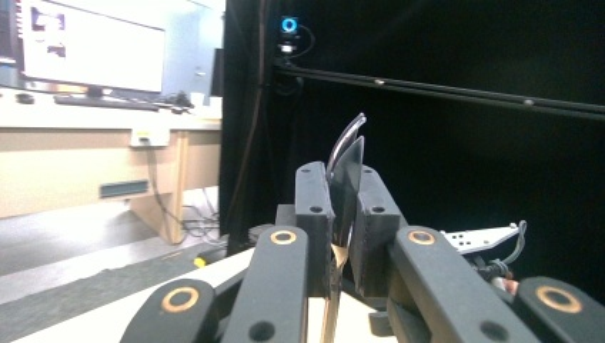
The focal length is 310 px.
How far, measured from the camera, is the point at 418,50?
43.05 inches

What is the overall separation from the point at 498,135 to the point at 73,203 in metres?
1.624

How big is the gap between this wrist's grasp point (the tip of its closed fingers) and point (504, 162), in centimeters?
106.5

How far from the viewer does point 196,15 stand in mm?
3531

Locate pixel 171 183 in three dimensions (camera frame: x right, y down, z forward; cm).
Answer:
(-66.6, 6.6, 158.9)

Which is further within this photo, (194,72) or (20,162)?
(194,72)

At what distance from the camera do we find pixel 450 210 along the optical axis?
42.63 inches

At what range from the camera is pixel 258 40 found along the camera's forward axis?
1.351 meters

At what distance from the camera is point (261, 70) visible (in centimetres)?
138.6

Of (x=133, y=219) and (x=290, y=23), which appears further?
(x=133, y=219)

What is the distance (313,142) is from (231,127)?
15.31 inches

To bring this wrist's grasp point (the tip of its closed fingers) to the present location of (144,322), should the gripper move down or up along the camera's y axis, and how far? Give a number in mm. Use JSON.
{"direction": "down", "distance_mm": 20}

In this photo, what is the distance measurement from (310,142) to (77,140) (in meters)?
0.968

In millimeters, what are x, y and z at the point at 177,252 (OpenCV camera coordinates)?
(-655, 431, 1633)

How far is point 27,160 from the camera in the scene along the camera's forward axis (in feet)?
3.708

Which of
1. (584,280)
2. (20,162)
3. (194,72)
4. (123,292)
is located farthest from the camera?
(194,72)

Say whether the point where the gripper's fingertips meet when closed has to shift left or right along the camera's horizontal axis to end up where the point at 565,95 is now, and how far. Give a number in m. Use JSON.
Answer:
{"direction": "right", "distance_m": 0.730}

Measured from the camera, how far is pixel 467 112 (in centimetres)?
102.0

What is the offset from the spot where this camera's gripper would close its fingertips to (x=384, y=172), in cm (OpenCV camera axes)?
(32.2, -0.1, 112.1)

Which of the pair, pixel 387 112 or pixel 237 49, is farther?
pixel 237 49

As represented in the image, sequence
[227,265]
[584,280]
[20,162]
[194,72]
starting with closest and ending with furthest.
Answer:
[227,265] < [584,280] < [20,162] < [194,72]

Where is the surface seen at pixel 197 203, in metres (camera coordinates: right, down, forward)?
(-0.711, 0.225, 2.120)

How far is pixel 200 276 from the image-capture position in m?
0.571

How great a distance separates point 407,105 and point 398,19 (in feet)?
1.029

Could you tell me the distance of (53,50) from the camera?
4.466 feet

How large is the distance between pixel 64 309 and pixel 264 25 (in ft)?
4.492

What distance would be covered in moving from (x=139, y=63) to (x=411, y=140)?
1439mm
